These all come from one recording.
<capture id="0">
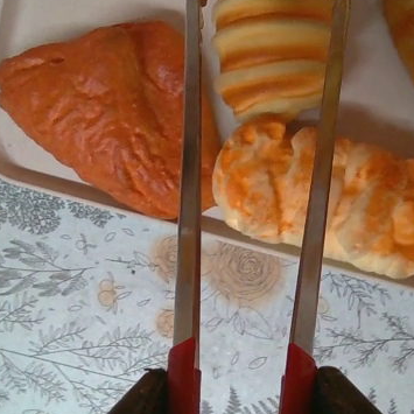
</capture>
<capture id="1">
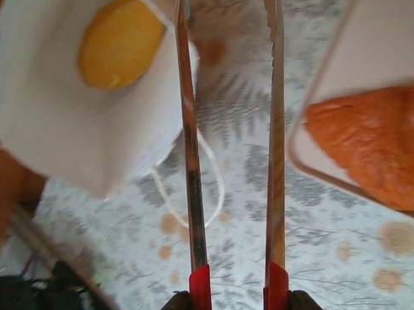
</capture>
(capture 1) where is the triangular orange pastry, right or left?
Right

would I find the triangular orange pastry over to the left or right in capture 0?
Left

